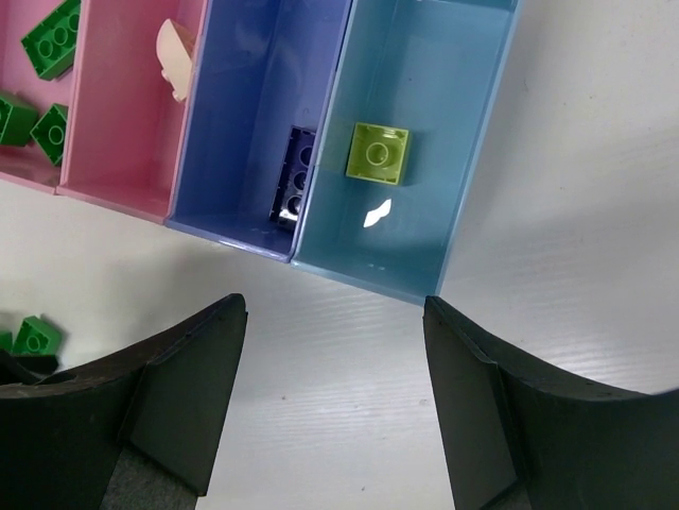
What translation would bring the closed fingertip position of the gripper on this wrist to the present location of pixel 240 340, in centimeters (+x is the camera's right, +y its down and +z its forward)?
(-3.2, 1.2, -0.4)

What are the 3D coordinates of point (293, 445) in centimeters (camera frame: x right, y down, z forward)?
(-4.0, 14.0, 30.1)

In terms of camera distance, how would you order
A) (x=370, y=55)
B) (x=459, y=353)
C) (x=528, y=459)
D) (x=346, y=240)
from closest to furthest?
(x=528, y=459) → (x=459, y=353) → (x=370, y=55) → (x=346, y=240)

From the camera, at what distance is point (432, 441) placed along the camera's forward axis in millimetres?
275

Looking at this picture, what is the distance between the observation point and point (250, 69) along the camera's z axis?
25.7 cm

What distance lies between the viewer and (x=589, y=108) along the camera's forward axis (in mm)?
235

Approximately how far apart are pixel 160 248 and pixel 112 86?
114 mm

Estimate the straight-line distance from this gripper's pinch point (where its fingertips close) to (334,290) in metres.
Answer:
0.133

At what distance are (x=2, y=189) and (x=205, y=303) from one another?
206mm

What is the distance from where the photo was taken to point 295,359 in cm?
29.3

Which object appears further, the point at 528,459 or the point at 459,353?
the point at 459,353

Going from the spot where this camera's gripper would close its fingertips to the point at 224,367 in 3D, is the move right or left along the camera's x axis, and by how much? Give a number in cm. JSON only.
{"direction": "left", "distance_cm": 3.2}

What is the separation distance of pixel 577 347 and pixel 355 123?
0.188 m

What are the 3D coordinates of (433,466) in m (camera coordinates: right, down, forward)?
(0.057, 0.144, 0.277)

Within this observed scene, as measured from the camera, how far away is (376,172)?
0.814 ft

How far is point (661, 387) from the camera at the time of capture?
9.42 inches

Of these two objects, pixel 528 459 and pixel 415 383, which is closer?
pixel 528 459

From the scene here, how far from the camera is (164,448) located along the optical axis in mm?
87

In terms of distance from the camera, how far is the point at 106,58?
0.243 m

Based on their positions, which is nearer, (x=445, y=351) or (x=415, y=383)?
(x=445, y=351)

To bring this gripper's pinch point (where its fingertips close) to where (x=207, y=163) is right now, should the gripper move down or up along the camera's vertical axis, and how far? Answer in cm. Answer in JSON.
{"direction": "up", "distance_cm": 7.0}

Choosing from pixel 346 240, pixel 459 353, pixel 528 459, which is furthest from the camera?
pixel 346 240

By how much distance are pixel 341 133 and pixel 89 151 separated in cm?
15.5

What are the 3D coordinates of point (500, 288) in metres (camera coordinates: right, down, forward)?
(0.093, 0.022, 0.256)

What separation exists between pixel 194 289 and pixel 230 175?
0.094 metres

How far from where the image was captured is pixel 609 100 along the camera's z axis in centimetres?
23.2

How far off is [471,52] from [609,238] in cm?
13.5
